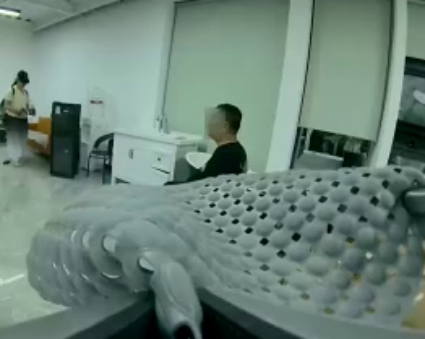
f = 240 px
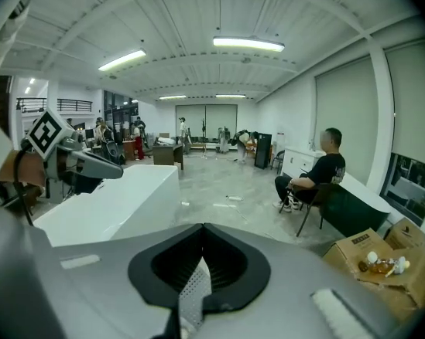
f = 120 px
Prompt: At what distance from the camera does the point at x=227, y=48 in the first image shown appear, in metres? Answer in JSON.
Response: {"value_m": 2.64}

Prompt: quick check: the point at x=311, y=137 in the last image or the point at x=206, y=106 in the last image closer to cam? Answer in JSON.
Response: {"value": "point at x=311, y=137 in the last image"}

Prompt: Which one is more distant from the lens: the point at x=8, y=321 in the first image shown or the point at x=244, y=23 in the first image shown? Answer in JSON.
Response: {"value": "point at x=244, y=23 in the first image shown"}

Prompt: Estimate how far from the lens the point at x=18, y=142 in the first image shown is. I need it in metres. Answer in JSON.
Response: {"value_m": 2.86}

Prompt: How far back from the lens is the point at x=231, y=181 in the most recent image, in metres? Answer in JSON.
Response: {"value_m": 2.53}

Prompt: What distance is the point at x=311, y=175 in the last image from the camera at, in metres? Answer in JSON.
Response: {"value_m": 0.90}

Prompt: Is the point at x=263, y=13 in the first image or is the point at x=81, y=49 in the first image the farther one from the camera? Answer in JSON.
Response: {"value": "point at x=81, y=49 in the first image"}

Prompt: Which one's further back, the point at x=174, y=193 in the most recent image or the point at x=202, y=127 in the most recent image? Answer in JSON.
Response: {"value": "point at x=202, y=127 in the most recent image"}

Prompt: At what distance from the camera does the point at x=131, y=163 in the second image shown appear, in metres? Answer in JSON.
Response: {"value_m": 3.44}

